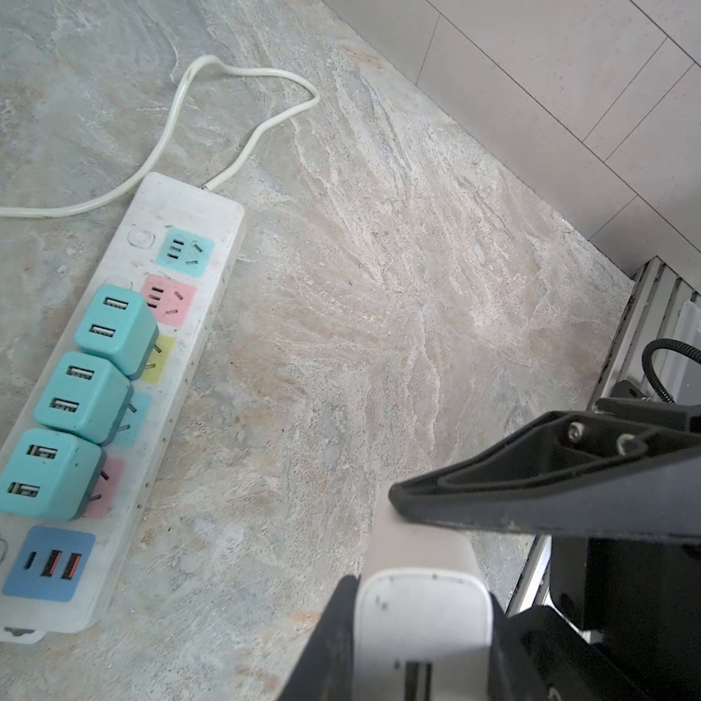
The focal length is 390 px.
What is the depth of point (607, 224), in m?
0.563
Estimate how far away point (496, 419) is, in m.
0.387
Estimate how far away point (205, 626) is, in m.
0.257
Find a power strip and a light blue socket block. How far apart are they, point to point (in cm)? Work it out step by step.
Power strip: pixel (181, 276), depth ≈ 30.0 cm
Light blue socket block: pixel (118, 329), depth ≈ 23.1 cm
Offset in the image plane ≈ 4.4 cm
Depth offset = 30.0 - 23.1 = 6.9 cm
Total distance = √(offset in the image plane² + depth offset²) = √(4.4² + 6.9²) = 8.2 cm
